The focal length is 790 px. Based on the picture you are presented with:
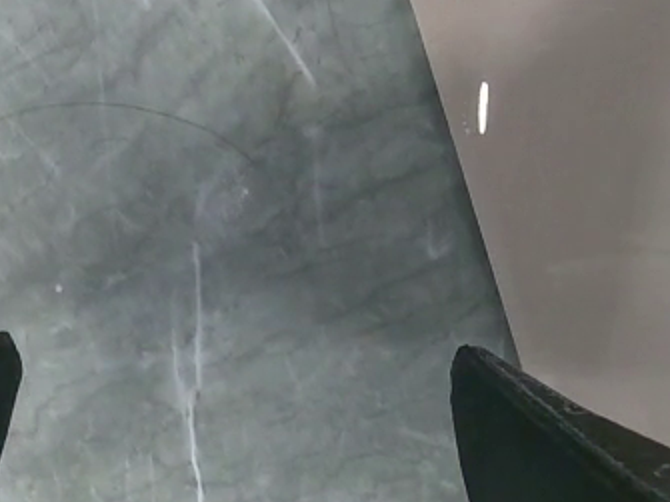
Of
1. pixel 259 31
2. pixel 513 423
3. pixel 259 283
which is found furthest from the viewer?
pixel 259 283

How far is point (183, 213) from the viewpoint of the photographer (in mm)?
159

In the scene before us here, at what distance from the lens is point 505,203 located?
5.94 inches

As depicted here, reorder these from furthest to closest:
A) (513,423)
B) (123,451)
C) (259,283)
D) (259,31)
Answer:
1. (123,451)
2. (259,283)
3. (259,31)
4. (513,423)

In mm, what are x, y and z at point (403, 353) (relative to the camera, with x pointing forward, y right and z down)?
(168, 14, 22)

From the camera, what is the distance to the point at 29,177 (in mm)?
158

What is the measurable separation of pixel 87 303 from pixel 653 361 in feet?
0.392

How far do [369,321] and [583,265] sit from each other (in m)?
0.043

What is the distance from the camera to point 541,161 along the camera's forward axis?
0.482ft

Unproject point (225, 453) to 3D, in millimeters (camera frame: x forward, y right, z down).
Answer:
(185, -26, 48)

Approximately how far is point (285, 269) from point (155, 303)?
0.031 meters

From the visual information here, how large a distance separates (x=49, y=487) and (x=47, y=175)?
8.7 centimetres

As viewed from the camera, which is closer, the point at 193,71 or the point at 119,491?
the point at 193,71

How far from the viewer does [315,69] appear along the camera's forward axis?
0.471ft

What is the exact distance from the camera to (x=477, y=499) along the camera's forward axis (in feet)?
0.439

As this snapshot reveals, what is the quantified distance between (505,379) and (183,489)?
10.0 cm

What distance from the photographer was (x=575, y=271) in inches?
6.11

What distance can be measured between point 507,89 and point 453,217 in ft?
0.086

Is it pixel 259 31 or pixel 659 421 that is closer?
pixel 259 31

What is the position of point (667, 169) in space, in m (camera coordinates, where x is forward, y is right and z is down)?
(0.146, 0.059, -0.015)

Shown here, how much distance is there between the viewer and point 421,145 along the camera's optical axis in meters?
0.148

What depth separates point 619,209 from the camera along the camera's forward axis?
150mm

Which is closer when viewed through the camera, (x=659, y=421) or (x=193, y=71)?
(x=193, y=71)
